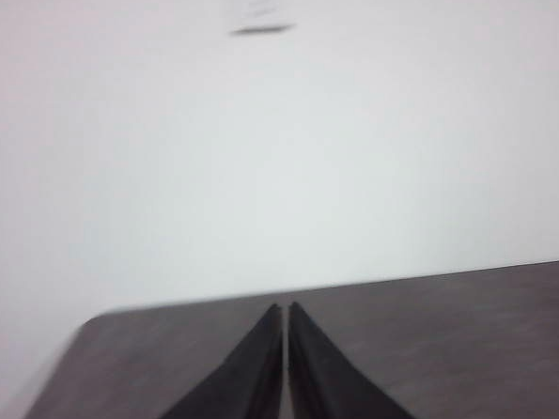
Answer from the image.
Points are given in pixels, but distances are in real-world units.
From the spot at (312, 312) to the spot at (145, 297) it is 29.2 centimeters.
The spot at (519, 14) has a depth from the camera of 71.5 centimeters.
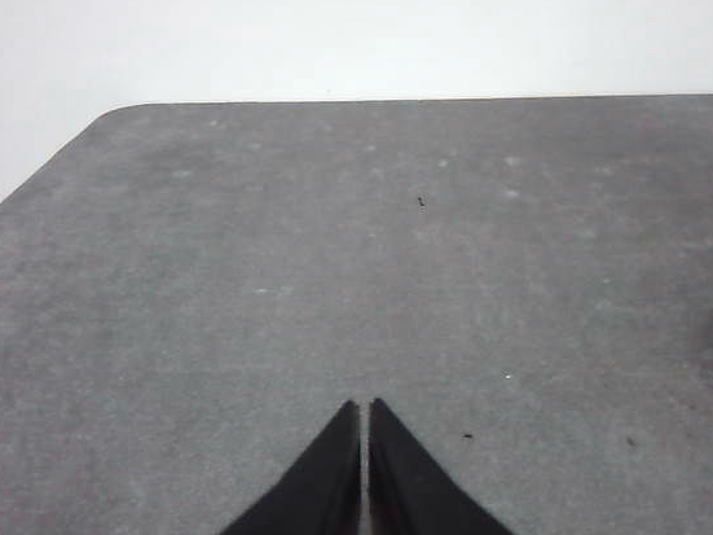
From the spot at (652, 356) to the spot at (524, 286) it is 8.5 centimeters.
The spot at (419, 31) has a depth from the camera of 65.1 centimeters.
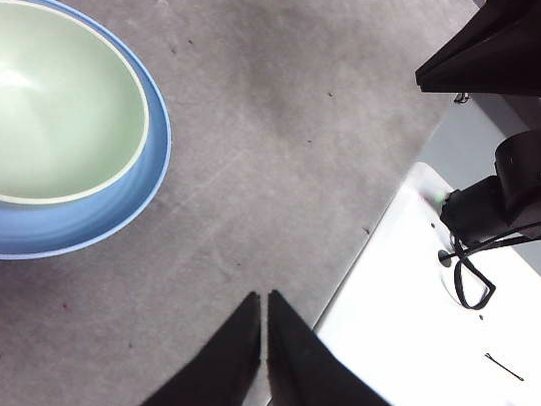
From the spot at (67, 275) to the spot at (441, 41) it is 64.3 centimeters.
The spot at (110, 136) has a depth from the camera of 28.9 centimeters.
